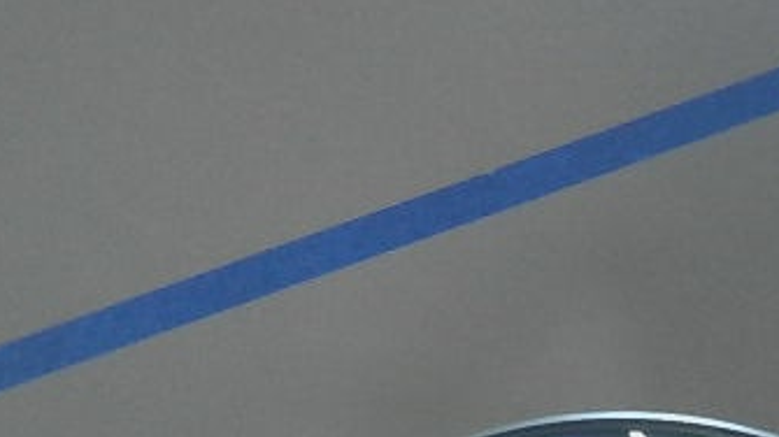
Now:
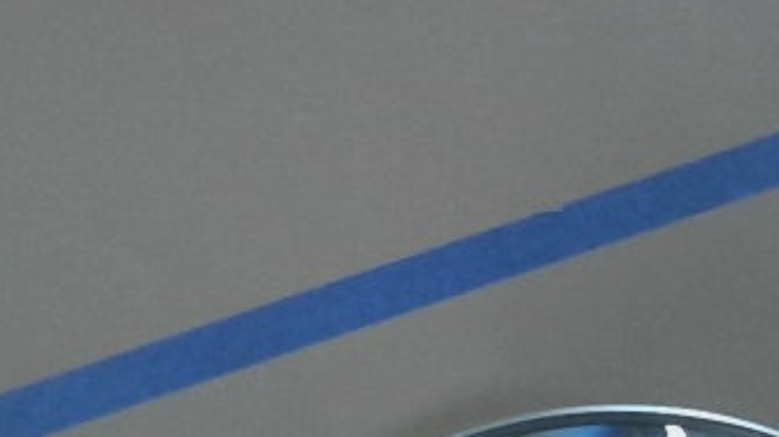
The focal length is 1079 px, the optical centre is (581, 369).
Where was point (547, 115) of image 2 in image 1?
[481, 97]
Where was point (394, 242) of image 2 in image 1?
[359, 203]
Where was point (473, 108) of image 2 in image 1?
[421, 93]
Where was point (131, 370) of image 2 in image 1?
[147, 310]
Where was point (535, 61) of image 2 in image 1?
[471, 54]
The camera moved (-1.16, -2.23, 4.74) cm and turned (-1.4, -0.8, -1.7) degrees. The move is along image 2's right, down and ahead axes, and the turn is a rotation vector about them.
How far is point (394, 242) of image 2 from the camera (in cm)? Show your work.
Same point in image 1: (359, 203)
Lens distortion: small
With the camera's turn undone = (359, 203) rotated by (1.4, 0.8, 1.7) degrees = (379, 170)
Shift in y = 170 − 242 = -72 px
Pixels from centre = 170 − 369 = -199 px
Depth = (focal length × move down − pixels from centre × move ahead) ÷ shift = (1079 × (-2.23) − (-199) × 4.74) ÷ (-72) = (-2406.17 − (-943.26)) ÷ (-72) = -1462.91 ÷ (-72) = 20.3 cm
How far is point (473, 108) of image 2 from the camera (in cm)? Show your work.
Same point in image 1: (421, 93)
Lens distortion: small
With the camera's turn undone = (421, 93) rotated by (1.4, 0.8, 1.7) degrees = (444, 61)
Shift in y = 61 − 108 = -47 px
Pixels from centre = 61 − 369 = -308 px
Depth = (focal length × move down − pixels from centre × move ahead) ÷ shift = (1079 × (-2.23) − (-308) × 4.74) ÷ (-47) = (-2406.17 − (-1459.92)) ÷ (-47) = -946.25 ÷ (-47) = 20.1 cm
